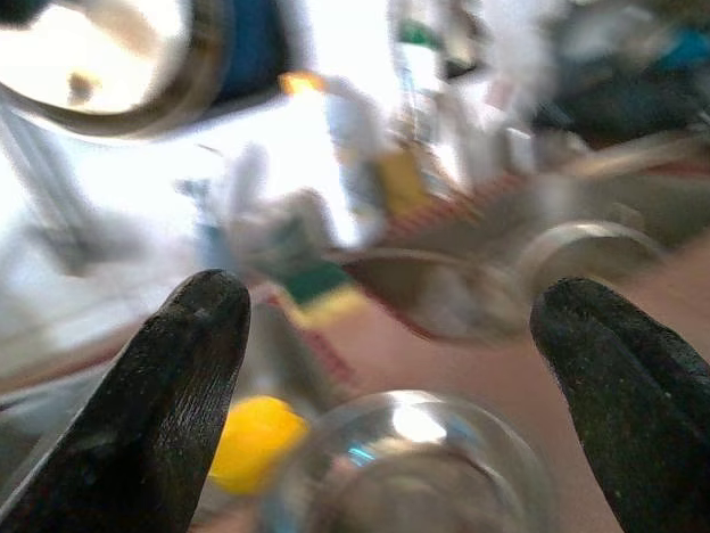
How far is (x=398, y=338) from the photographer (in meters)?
0.386

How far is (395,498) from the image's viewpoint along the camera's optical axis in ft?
0.807

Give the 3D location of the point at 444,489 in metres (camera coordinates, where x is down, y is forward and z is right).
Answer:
(0.117, 0.240, 0.047)

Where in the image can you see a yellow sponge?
(252,443)

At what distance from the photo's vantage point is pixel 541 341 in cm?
10.1

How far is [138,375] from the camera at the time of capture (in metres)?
0.064

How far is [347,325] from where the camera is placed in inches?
17.14

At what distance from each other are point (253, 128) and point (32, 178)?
258 mm

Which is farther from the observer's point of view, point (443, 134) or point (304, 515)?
point (443, 134)

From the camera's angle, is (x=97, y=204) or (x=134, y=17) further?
(x=97, y=204)

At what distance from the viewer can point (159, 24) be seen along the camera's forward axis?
47.0 cm

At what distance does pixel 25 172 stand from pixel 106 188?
0.081 metres

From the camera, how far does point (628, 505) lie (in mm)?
70

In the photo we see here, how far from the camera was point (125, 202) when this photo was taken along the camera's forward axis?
575mm

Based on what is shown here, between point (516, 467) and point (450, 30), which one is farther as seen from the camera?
point (450, 30)

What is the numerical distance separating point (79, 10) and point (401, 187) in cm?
43.1

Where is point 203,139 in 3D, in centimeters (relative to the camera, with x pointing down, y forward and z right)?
(-16.4, 59.0, -19.6)

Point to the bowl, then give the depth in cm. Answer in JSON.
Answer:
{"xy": [415, 470], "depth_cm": 25.7}

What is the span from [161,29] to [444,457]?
19.00 inches
